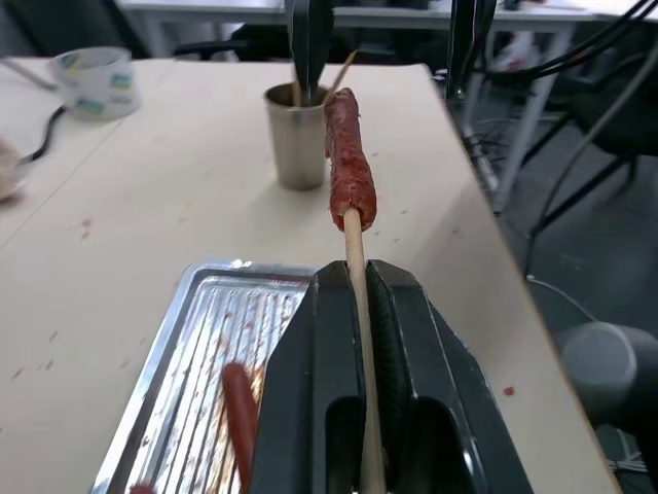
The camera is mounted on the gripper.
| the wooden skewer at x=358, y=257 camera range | 10.3 centimetres |
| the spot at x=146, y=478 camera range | 19.7 centimetres |
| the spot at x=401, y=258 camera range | 33.0 centimetres |
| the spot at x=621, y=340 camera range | 36.7 centimetres |
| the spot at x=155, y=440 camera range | 21.0 centimetres |
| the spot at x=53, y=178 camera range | 41.7 centimetres |
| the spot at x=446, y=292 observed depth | 30.4 centimetres |
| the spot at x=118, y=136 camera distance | 48.8 centimetres |
